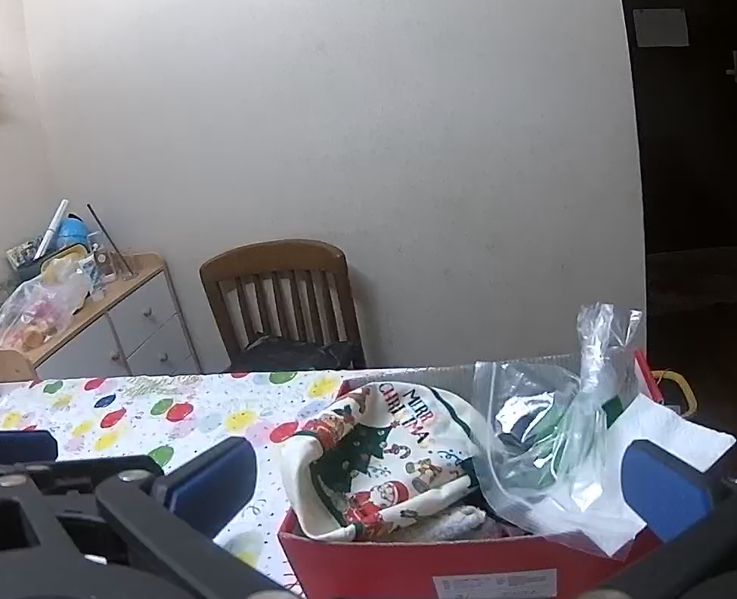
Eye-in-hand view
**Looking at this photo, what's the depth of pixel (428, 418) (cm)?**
41.3 cm

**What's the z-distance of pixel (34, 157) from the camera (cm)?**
138.4 cm

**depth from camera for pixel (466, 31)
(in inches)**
44.1 in

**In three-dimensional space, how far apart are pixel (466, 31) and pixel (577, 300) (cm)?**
68.6 cm

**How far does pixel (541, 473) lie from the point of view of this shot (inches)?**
13.3 in

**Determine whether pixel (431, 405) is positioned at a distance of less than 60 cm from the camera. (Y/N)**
Y

